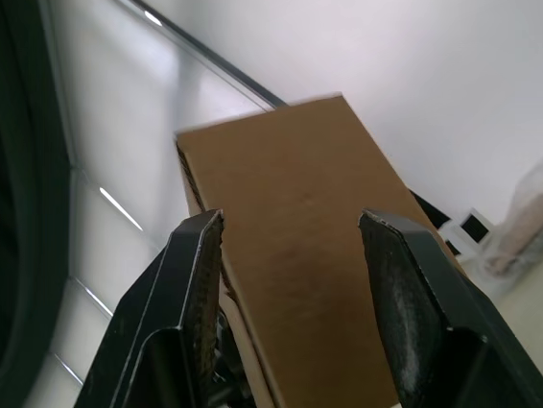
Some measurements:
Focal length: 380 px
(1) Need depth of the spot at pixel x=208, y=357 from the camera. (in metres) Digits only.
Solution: 0.07
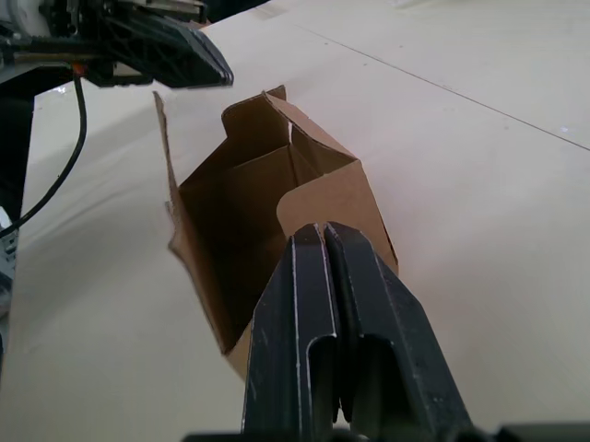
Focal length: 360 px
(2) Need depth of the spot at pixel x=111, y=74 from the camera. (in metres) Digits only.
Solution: 0.19
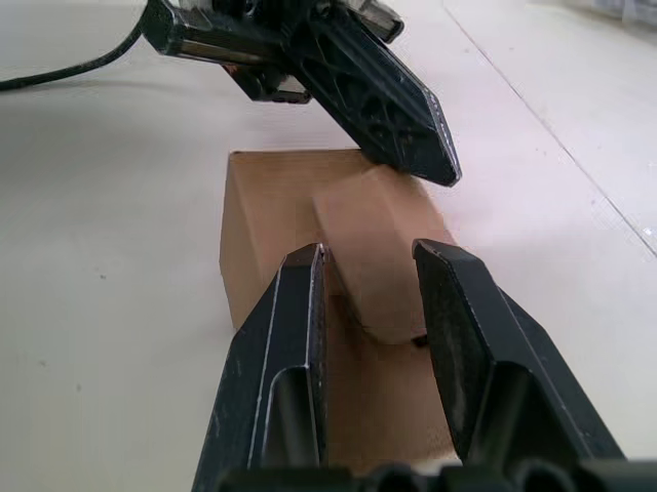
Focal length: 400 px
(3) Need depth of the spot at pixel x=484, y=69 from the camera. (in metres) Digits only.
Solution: 0.32
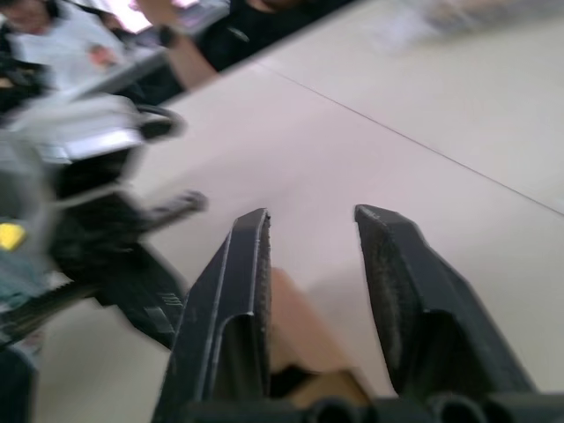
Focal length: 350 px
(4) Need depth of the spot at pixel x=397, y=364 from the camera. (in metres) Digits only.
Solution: 0.07
